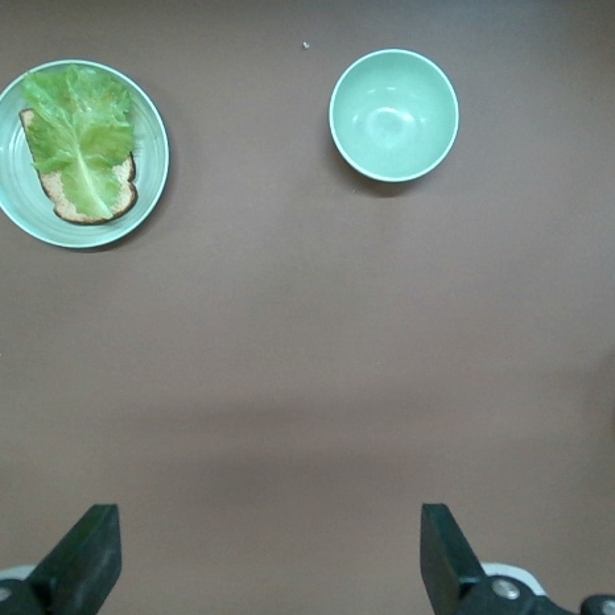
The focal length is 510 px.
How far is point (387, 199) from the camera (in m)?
0.582
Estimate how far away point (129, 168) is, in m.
0.568
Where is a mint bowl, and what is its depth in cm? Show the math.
Pixel: (395, 102)
Endpoints: (393, 49), (393, 181)
Size in the image = 181 − 49 = 132 px
True size ≈ 13.5 cm
Depth = focal length × true size / size in the image = 510 × 13.5 / 132 = 52.2 cm
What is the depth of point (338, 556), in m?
0.609
